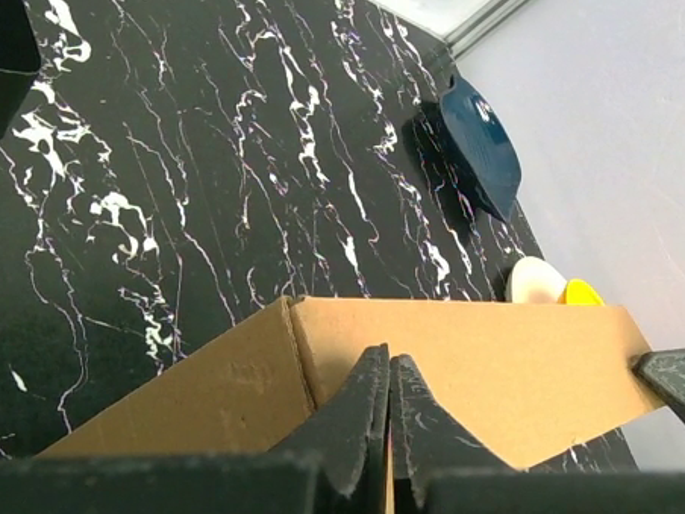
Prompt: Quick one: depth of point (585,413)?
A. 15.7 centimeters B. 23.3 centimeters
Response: B

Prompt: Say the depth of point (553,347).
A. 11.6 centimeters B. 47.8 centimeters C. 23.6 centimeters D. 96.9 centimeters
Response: C

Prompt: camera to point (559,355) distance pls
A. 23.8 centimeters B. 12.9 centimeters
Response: A

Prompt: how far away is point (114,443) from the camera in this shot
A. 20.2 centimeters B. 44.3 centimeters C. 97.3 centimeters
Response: A

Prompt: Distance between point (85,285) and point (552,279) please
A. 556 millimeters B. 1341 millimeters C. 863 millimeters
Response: A

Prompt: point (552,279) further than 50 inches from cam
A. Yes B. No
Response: B

